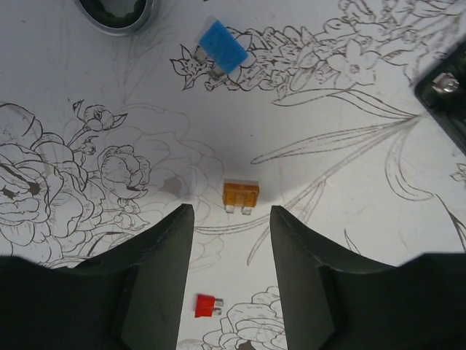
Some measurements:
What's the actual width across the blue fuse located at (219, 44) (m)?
0.013 m
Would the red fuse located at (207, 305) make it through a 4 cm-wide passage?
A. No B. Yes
B. Yes
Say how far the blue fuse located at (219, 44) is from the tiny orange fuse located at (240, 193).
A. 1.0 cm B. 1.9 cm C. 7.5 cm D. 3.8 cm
C. 7.5 cm
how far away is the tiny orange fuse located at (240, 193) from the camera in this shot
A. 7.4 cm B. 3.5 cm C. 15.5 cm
C. 15.5 cm
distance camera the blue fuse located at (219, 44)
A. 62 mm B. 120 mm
B. 120 mm
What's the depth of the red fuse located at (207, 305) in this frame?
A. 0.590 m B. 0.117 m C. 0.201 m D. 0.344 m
C. 0.201 m
